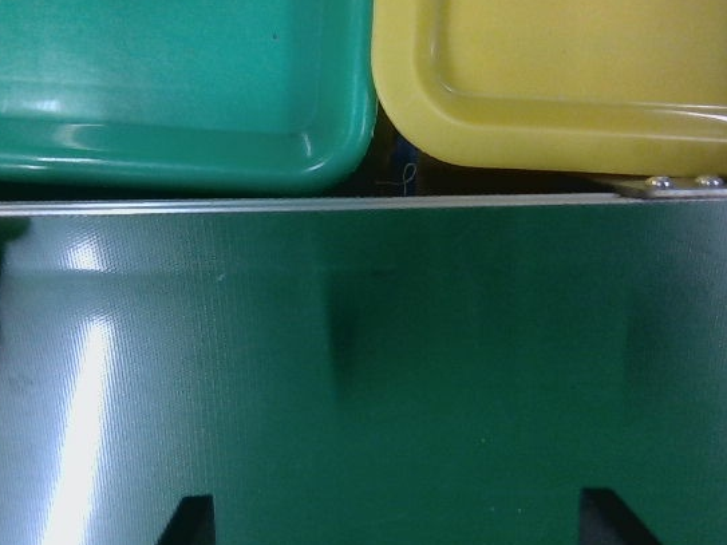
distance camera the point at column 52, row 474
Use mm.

198

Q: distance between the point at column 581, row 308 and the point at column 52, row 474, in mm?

176

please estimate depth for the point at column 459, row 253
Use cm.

18.4

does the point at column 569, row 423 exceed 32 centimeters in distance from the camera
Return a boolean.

False

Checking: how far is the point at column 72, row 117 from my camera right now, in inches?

9.2

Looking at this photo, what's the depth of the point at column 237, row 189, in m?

0.220

